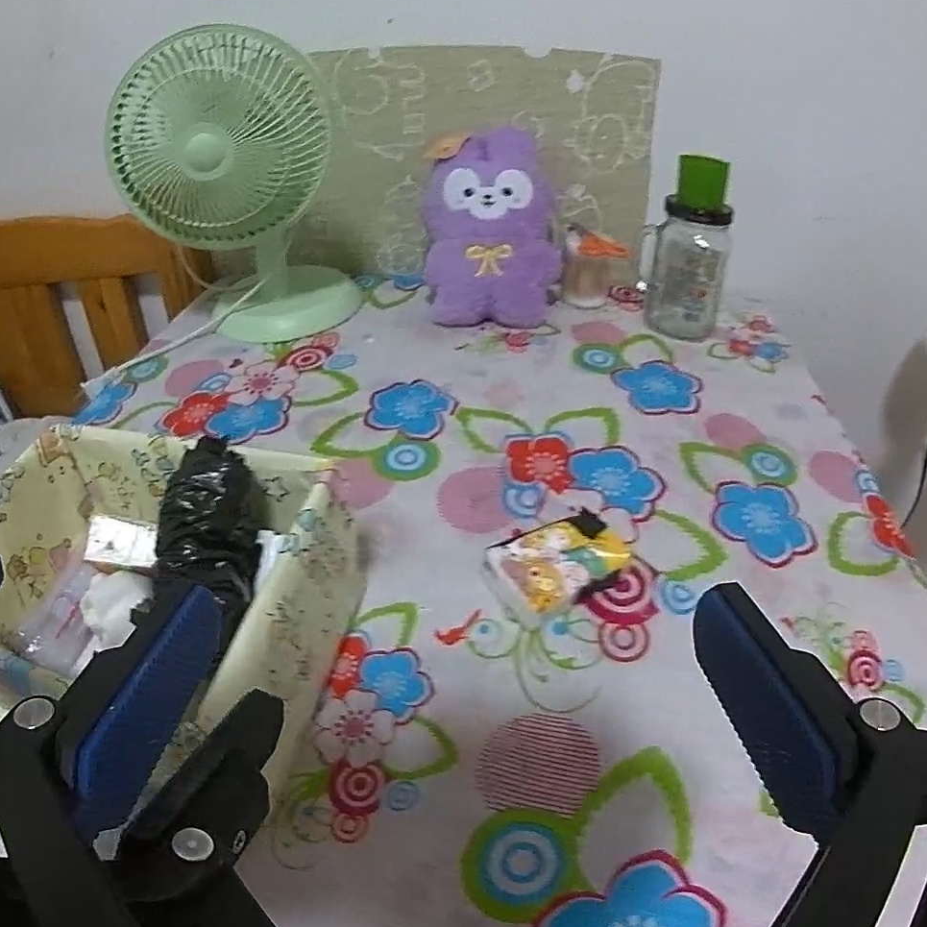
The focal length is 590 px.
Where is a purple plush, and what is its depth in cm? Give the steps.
Position in the image: (494, 263)
Edges: (428, 229), (550, 226)
Size in the image = √((550 − 428)² + (229 − 226)²) = 122 px
True size ≈ 12.5 cm
Depth = focal length × true size / size in the image = 590 × 12.5 / 122 = 60.5 cm
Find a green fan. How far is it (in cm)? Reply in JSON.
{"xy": [216, 120], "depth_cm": 41.9}
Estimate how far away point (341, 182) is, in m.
0.663
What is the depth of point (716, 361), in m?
0.542
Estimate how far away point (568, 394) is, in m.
0.495
